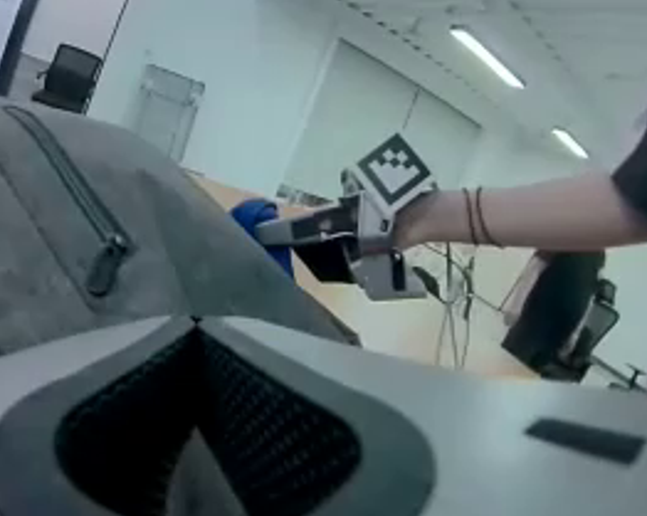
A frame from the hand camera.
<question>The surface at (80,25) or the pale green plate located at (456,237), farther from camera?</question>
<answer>not in frame</answer>
